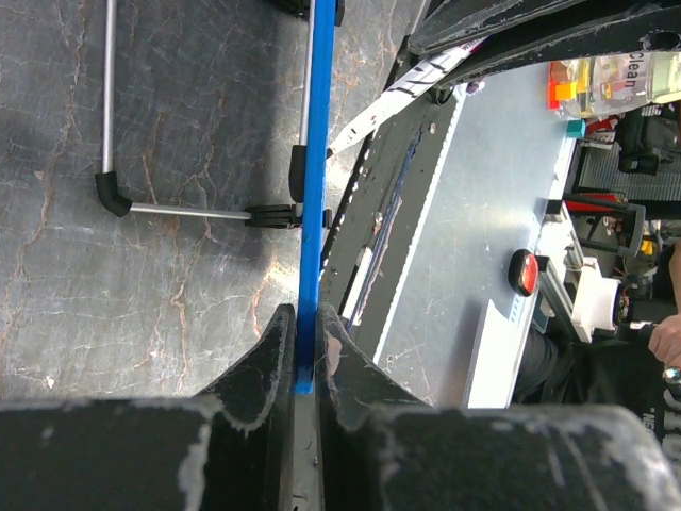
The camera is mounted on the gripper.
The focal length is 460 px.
Of the spot at pixel (193, 319) and the spot at pixel (427, 201), which has the smaller depth? Answer in JSON.
Answer: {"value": "spot at pixel (193, 319)"}
Could you tell me how far apart the spot at pixel (180, 192) and the spot at pixel (149, 124) really are? I need it in cm. No need to be exact. Answer in JSON.
Answer: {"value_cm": 4}
Is the camera closer to the spot at pixel (333, 381) than to the spot at pixel (180, 192)? Answer in JSON.
Answer: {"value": true}
Estimate depth: the spot at pixel (284, 253). I need it in cm. No need to be exact. Answer in JSON.
Answer: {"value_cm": 35}
From the camera, how far is the spot at pixel (587, 466)? I need it in cm. No need to be exact. Answer in JSON.
Answer: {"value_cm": 3}
what is distance of the spot at pixel (149, 124) to the camera
I need it in cm. No need to be exact. Answer in JSON.
Answer: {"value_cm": 25}
Could you tell me how far apart the spot at pixel (587, 466) and the spot at pixel (427, 201) really are? I need it in cm. No need to be exact. Answer in JSON.
Answer: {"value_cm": 49}
